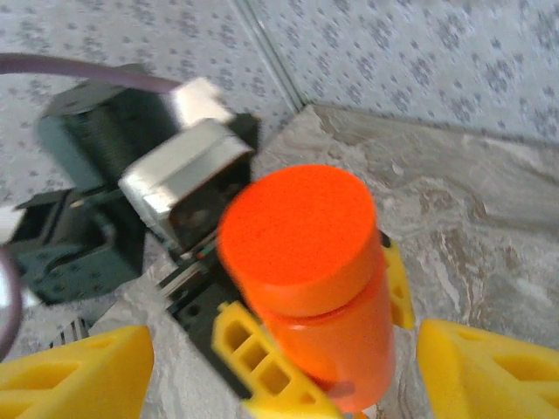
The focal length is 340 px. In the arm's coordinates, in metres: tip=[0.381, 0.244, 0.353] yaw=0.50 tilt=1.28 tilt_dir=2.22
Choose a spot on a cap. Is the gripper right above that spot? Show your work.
Cap: at (296, 226)
Going straight down, the gripper lands at: (367, 412)
Error right in the picture ≈ 0.011 m (measured in the arm's xy plane; from this camera angle, the point appears left of the landing spot)
Error up in the picture ≈ 0.025 m
Picture right, in the arm's axes = (cos(yaw), sin(yaw)) = (cos(0.50), sin(0.50)) = (0.878, 0.479)
Picture up, in the arm's axes = (-sin(yaw), cos(yaw)) = (-0.479, 0.878)
Move = error right × picture right + error up × picture up = 0.011 × (0.878, 0.479) + 0.025 × (-0.479, 0.878) = (-0.002, 0.027) m
New position = tip + move = (0.381, 0.244) + (-0.002, 0.027) = (0.379, 0.271) m
Distance to move = √((-0.002)² + 0.027²) = 0.027 m
Lined up (within 0.02 m)? 0.027 ≥ 0.02, so no
